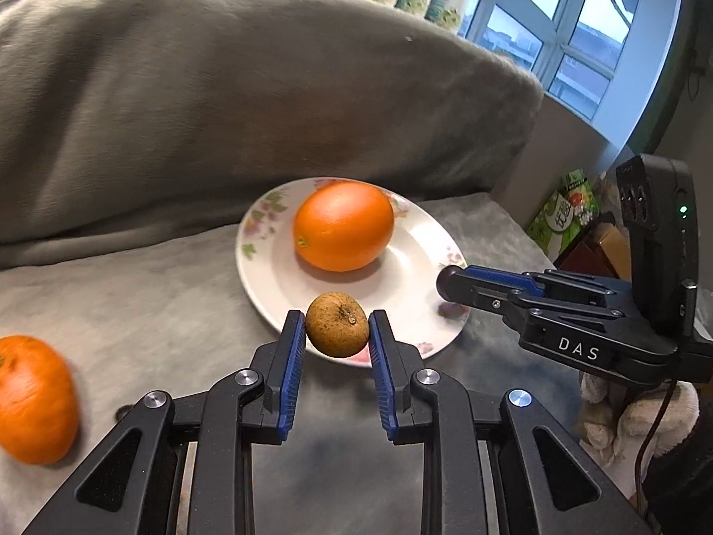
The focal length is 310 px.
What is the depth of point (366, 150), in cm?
26.9
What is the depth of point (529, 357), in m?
0.220
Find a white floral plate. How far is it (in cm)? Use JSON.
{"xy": [264, 278], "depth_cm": 19.3}
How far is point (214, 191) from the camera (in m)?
0.223
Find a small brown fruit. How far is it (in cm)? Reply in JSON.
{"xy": [337, 324], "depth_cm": 11.1}
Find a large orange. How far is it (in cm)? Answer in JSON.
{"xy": [343, 225], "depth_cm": 19.7}
